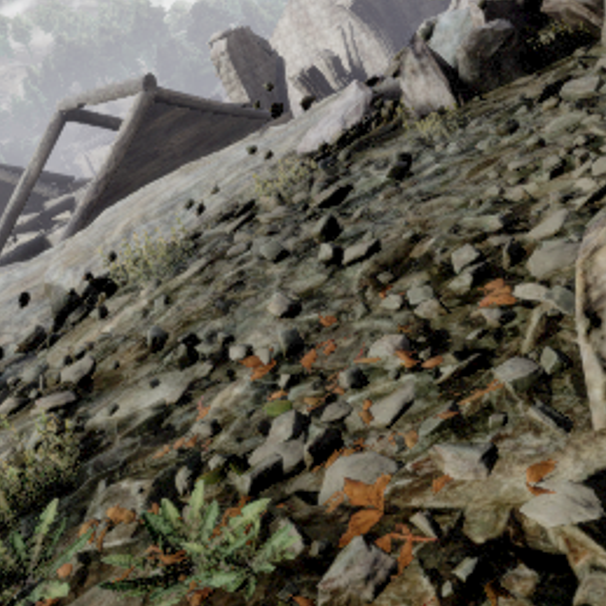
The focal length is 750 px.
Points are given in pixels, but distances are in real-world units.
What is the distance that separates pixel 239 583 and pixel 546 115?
245 cm

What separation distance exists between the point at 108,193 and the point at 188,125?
9.95 feet

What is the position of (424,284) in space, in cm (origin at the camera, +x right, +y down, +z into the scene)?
(32, -7, 217)

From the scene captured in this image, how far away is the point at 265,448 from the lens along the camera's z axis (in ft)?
5.72

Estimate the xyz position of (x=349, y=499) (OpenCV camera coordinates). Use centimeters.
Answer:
(7, 33, 148)

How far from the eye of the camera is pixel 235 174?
5.00 m

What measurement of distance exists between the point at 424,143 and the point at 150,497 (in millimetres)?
2338

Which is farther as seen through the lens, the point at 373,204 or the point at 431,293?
the point at 373,204

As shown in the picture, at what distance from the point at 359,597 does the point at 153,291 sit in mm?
2214

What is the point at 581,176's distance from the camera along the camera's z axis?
7.97 ft

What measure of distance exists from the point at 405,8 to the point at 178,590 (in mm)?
37432

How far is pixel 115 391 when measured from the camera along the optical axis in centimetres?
245

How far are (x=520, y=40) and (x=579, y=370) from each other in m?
2.81

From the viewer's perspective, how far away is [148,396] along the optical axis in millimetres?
2305

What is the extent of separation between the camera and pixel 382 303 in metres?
2.19

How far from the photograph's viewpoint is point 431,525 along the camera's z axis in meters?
1.35

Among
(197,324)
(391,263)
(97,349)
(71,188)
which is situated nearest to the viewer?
(391,263)

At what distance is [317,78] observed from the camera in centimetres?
2793

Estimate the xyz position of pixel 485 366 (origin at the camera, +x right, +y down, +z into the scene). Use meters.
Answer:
(0.37, 0.11, 1.72)

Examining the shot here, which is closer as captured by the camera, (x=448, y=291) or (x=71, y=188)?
(x=448, y=291)

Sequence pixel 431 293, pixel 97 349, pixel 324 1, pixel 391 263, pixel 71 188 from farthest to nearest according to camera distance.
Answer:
pixel 324 1 > pixel 71 188 > pixel 97 349 > pixel 391 263 > pixel 431 293

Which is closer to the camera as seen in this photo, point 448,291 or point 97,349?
point 448,291

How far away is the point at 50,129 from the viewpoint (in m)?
20.6
